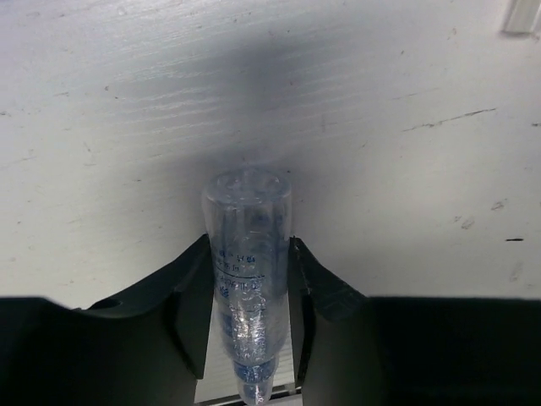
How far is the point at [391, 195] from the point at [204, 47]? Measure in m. about 0.099 metres
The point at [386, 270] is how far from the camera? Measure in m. about 0.172 metres
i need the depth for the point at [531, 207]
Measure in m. about 0.160 metres
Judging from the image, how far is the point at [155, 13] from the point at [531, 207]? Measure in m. about 0.184 metres
